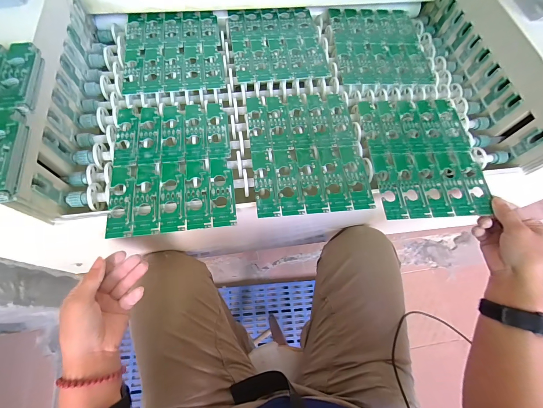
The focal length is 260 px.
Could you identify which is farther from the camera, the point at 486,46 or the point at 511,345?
the point at 486,46

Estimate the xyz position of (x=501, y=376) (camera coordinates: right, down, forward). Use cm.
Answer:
(28.6, 21.4, 34.3)

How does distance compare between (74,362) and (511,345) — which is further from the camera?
(511,345)

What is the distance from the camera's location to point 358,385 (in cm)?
42.0

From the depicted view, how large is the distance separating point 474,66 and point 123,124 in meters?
0.637

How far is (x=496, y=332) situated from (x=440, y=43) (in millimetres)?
550

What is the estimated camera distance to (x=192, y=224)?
349mm

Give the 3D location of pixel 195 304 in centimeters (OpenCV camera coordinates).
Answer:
(-13.8, 18.0, 47.8)

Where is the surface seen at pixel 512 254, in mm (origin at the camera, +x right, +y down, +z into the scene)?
(319, 66, 362)

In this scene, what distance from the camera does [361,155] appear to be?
42.0 centimetres

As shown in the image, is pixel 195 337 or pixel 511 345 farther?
pixel 195 337

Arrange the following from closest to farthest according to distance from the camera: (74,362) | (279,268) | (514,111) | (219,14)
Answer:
(74,362) → (514,111) → (219,14) → (279,268)

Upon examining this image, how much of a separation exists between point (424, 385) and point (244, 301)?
96.4 centimetres

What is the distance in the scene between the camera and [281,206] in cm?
36.8

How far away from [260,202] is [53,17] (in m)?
0.416

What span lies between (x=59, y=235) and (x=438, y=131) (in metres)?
0.724

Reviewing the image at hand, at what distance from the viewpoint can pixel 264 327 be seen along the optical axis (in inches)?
45.02

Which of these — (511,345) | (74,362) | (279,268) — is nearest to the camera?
(74,362)

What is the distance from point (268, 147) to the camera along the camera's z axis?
402mm

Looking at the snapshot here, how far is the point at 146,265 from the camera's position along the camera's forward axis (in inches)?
13.82

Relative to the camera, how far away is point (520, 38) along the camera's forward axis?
1.384 feet

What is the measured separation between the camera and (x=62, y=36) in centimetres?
40.0

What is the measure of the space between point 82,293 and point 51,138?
0.701 ft
